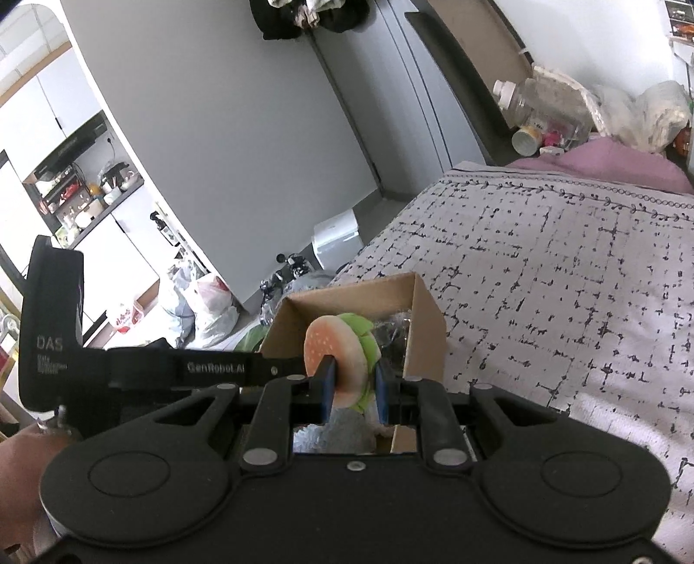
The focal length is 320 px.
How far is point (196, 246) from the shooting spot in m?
1.196

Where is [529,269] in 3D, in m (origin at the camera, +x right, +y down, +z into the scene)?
(0.207, -0.019, 0.347)

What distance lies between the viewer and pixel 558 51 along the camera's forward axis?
1.947 feet

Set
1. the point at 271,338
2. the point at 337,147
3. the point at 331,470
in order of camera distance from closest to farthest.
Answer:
1. the point at 331,470
2. the point at 271,338
3. the point at 337,147

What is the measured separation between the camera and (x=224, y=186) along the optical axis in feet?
3.887

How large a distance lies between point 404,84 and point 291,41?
569 mm

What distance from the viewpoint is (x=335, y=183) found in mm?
1509

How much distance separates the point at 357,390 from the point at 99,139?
2.972 metres

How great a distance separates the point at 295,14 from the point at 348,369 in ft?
4.367

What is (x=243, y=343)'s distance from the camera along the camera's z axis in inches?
49.83

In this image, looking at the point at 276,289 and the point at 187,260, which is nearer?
the point at 276,289

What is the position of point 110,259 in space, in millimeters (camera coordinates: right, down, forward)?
(-1793, -191, 1864)

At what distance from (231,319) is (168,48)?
1192 mm

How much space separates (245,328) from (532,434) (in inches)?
54.93

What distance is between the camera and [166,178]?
3.373ft

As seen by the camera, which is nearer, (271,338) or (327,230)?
(271,338)

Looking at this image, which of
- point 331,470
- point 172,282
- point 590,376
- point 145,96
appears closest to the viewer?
point 331,470

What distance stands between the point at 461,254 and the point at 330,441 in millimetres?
295

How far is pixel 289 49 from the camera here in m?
1.137

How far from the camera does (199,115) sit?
1022mm

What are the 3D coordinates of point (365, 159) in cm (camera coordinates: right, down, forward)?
(4.6, -64.8, 157.4)

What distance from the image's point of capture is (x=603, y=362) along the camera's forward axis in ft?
0.739

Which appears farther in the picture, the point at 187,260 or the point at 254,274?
the point at 187,260
